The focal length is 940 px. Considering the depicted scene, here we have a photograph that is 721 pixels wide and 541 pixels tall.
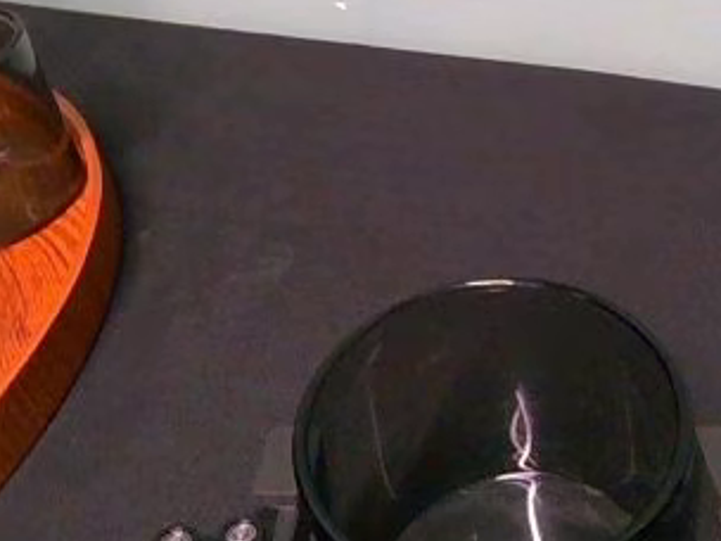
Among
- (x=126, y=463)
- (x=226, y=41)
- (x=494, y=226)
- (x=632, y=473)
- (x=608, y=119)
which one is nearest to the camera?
(x=632, y=473)

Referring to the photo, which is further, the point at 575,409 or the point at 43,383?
the point at 43,383

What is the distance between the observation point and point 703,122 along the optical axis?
0.307 metres

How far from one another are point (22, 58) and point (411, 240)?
14.0 cm

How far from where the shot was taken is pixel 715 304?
0.795 feet

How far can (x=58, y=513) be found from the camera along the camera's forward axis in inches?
9.34

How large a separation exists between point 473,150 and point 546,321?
5.69 inches

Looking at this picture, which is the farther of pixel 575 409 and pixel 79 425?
pixel 79 425

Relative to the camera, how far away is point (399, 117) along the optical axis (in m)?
0.349

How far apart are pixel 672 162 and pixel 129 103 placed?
22.6cm

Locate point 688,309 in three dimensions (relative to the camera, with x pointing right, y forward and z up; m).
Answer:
(0.087, 0.243, -0.011)

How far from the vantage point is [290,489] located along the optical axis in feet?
0.554

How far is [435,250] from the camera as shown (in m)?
0.284

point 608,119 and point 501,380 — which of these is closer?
point 501,380

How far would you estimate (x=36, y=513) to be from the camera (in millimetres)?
238

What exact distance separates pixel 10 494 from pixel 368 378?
4.25 inches

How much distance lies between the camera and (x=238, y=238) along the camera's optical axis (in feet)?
1.014

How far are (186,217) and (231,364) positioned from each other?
78 mm

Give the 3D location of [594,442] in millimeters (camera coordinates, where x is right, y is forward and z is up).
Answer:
(48, 191, -35)

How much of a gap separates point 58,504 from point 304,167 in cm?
14.2

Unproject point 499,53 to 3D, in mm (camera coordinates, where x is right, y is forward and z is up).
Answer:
(57, 373, 89)

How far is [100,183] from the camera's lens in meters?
0.318

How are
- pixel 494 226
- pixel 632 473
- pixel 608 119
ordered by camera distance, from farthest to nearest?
1. pixel 608 119
2. pixel 494 226
3. pixel 632 473
